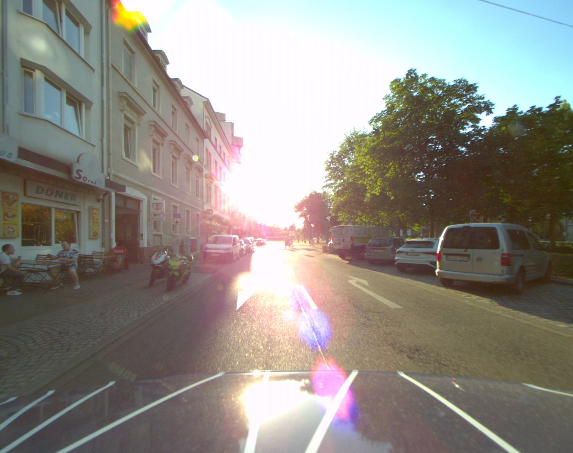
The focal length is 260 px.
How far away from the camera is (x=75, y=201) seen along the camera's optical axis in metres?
8.73

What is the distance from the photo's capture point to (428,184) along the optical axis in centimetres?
1328

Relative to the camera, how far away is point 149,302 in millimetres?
6498

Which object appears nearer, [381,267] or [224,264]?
[381,267]

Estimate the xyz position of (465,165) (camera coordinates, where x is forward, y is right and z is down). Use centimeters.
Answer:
(1307, 838, -283)

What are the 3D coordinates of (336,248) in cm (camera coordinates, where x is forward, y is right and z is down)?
(1784, 335, 151)

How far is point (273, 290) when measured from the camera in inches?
333

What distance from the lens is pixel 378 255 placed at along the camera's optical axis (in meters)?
13.6

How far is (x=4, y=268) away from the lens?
5694mm

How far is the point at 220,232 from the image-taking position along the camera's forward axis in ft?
111

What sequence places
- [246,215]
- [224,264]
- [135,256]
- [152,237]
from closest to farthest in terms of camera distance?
[135,256] → [152,237] → [224,264] → [246,215]

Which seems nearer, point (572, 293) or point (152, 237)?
point (572, 293)

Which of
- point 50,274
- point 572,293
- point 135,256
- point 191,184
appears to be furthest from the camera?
point 191,184

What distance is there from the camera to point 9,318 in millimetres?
4732

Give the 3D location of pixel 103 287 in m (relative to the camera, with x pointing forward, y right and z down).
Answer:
(7.88, -5.96, 1.99)

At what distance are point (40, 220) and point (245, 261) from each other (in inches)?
454

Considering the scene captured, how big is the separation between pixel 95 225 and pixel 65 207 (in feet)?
4.66

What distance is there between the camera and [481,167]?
13.7 m

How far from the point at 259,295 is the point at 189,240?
13.4 m

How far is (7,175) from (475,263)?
1216 cm

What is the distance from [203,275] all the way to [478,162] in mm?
13945

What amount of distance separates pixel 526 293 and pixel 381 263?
6.77 meters

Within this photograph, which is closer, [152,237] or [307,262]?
[152,237]
